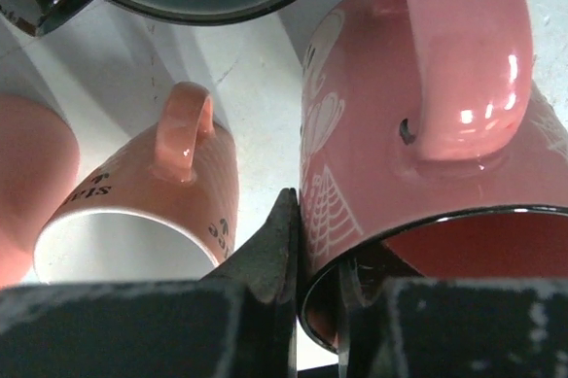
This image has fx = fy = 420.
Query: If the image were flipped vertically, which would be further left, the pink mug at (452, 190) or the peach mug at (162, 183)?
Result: The peach mug.
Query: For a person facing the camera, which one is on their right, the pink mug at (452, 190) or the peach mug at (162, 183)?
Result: The peach mug.
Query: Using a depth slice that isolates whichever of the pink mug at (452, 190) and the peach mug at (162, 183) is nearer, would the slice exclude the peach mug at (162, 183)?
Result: Yes.
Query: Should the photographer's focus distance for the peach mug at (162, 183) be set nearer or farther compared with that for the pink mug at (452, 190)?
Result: Farther.
